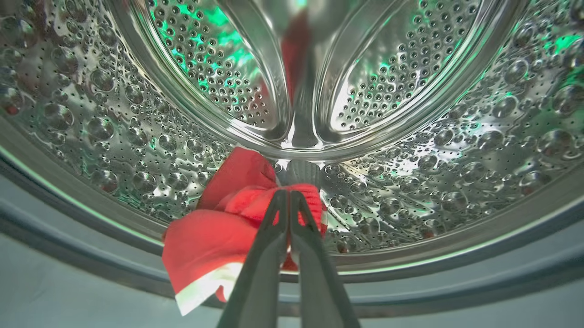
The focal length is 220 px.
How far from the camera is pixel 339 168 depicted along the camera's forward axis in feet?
1.122

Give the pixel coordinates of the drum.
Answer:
[136, 136]
